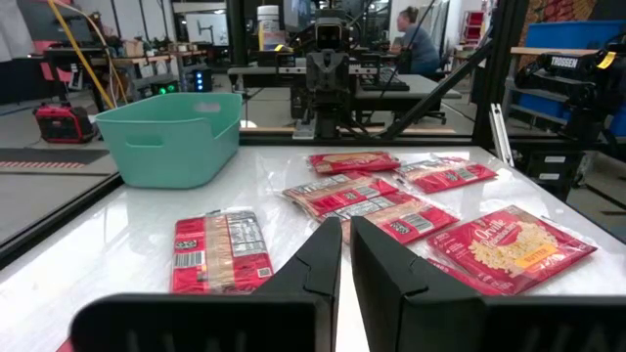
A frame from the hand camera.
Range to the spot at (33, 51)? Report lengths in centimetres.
I'd say 388 cm.
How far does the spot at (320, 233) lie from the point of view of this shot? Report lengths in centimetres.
Looks like 9 cm.
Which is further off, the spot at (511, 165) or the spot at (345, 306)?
The spot at (511, 165) is the farther one.
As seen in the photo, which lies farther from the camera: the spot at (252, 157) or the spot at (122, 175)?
It's the spot at (252, 157).
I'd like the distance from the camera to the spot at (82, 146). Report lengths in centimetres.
Looks like 326 cm.
